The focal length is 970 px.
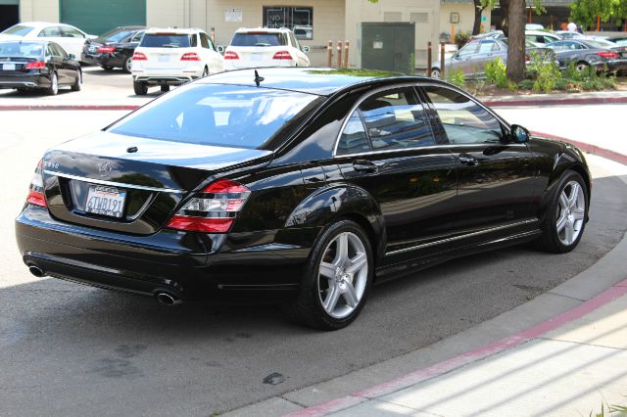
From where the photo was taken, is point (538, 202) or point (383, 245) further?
point (538, 202)

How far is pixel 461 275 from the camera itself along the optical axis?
25.9 ft

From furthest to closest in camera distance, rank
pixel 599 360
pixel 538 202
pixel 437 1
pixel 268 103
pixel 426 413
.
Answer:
1. pixel 437 1
2. pixel 538 202
3. pixel 268 103
4. pixel 599 360
5. pixel 426 413

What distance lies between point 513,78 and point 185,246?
2261 cm

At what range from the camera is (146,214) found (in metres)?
5.65

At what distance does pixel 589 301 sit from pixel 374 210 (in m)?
1.81

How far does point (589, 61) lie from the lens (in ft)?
104

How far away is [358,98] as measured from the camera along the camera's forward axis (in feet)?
22.0

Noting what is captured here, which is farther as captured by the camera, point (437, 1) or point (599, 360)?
point (437, 1)

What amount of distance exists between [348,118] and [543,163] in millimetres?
2449

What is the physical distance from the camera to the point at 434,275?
7875 millimetres

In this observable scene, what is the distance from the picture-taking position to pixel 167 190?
18.4 feet

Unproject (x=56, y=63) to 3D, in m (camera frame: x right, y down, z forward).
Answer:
(-6.89, -3.90, 25.97)

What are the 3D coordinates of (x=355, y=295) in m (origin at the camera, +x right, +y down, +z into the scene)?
(0.27, 0.57, 6.39)

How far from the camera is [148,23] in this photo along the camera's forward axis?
43688mm

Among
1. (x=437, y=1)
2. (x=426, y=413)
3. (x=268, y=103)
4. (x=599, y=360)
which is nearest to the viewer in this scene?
(x=426, y=413)

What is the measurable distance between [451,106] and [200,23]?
123 ft

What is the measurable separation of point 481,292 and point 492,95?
19.0m

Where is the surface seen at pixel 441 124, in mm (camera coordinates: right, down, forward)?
(970, -635, 7355)

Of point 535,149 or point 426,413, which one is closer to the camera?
point 426,413

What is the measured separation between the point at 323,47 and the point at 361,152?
1494 inches

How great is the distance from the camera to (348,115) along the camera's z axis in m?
6.56

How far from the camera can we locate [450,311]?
6855mm
